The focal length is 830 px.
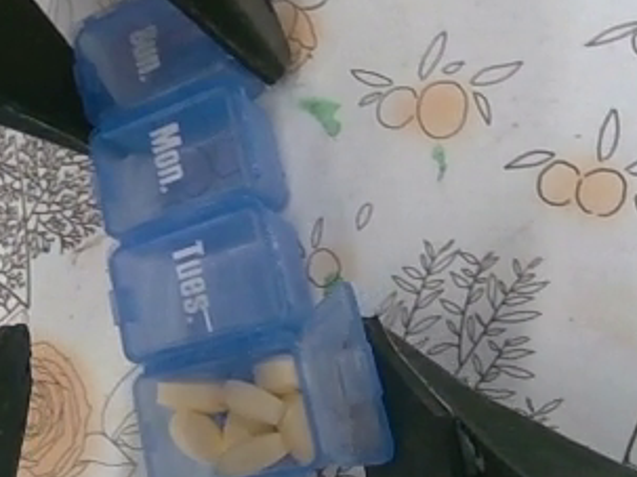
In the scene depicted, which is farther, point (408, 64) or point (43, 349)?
point (43, 349)

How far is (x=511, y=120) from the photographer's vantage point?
17.8 cm

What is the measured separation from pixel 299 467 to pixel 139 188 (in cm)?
6.9

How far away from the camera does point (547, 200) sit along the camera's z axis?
173mm

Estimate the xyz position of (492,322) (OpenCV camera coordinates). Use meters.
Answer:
(0.034, 0.017, 0.173)

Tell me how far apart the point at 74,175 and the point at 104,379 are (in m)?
0.055

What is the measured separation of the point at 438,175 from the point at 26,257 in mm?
111

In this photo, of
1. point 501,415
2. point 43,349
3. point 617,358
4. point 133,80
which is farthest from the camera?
point 43,349

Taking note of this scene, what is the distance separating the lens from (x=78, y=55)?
192 mm

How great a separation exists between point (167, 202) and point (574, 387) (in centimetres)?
8.9

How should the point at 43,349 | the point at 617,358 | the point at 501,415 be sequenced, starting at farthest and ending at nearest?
the point at 43,349, the point at 617,358, the point at 501,415

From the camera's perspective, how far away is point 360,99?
19.1 centimetres

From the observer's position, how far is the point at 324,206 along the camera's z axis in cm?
18.9

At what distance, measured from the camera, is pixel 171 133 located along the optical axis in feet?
0.588

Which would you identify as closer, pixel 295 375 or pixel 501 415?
pixel 501 415

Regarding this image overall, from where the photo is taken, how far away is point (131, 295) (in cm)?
17.5

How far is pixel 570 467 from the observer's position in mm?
89

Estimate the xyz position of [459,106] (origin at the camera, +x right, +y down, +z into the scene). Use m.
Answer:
(0.029, -0.028, 0.183)

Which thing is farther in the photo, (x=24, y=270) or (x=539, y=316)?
(x=24, y=270)

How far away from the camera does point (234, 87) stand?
0.582ft

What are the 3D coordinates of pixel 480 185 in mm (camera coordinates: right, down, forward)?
(33, -11, 178)

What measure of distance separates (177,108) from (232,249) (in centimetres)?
3.5
